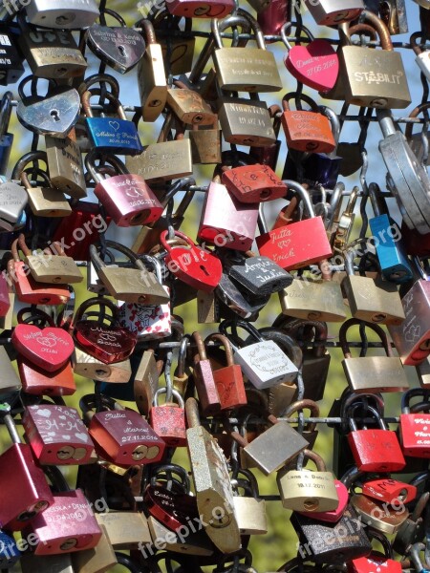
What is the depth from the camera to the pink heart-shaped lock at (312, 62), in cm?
289.1
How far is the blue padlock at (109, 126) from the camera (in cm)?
264.1
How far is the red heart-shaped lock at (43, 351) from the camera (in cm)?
242.4
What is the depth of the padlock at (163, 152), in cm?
269.3
